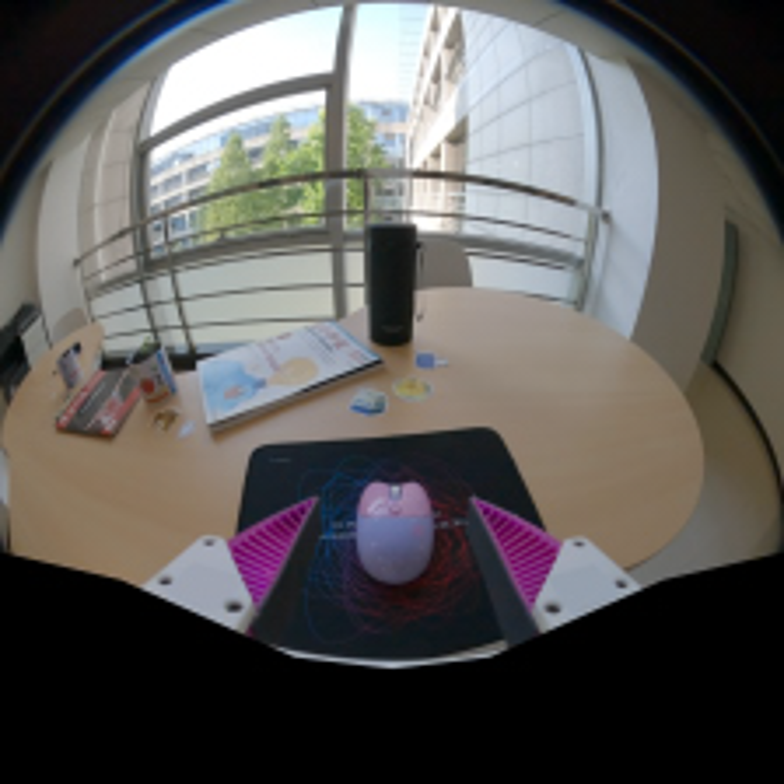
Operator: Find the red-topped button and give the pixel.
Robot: I can't see the red-topped button here.
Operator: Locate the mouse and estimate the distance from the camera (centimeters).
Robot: [397, 533], 22 cm
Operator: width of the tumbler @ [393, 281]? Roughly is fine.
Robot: ~8 cm
